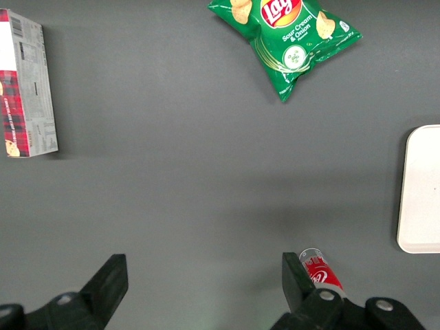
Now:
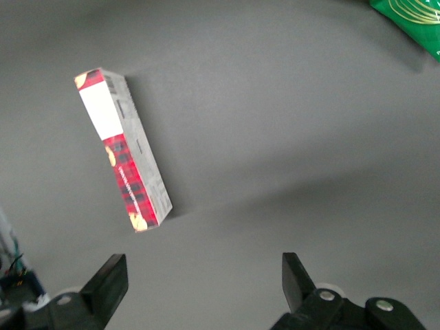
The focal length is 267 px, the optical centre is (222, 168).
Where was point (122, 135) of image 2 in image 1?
[15, 73]
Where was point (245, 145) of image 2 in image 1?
[130, 117]
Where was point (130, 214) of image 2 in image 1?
[7, 140]
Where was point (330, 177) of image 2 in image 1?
[190, 164]
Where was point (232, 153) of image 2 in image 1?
[118, 121]
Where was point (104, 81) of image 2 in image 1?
[9, 21]
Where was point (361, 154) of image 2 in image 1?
[218, 153]
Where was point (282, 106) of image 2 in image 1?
[166, 95]
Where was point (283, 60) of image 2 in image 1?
[176, 59]
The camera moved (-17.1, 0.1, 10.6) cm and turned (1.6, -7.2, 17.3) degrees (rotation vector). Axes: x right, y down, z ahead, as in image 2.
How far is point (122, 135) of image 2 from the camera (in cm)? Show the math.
In image 1: (15, 73)
Lens distortion: small
Without the rotation = (15, 73) rotated by (-1.6, 7.2, -17.3) degrees = (49, 144)
Parallax in x = 49 − 122 = -73 px
Pixels from centre = 49 − 222 = -173 px
Depth = (focal length × move right − pixels from centre × move ahead) ÷ parallax = (267 × (-17.1) − (-173) × 10.6) ÷ (-73) = (-4565.7 − (-1833.8)) ÷ (-73) = -2731.9 ÷ (-73) = 37.4 cm
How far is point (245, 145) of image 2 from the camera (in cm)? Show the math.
In image 1: (130, 117)
Lens distortion: small
Without the rotation = (130, 117) rotated by (-1.6, 7.2, -17.3) degrees = (157, 150)
Parallax in x = 157 − 245 = -88 px
Pixels from centre = 157 − 222 = -65 px
Depth = (focal length × move right − pixels from centre × move ahead) ÷ parallax = (267 × (-17.1) − (-65) × 10.6) ÷ (-88) = (-4565.7 − (-689)) ÷ (-88) = -3876.7 ÷ (-88) = 44.1 cm
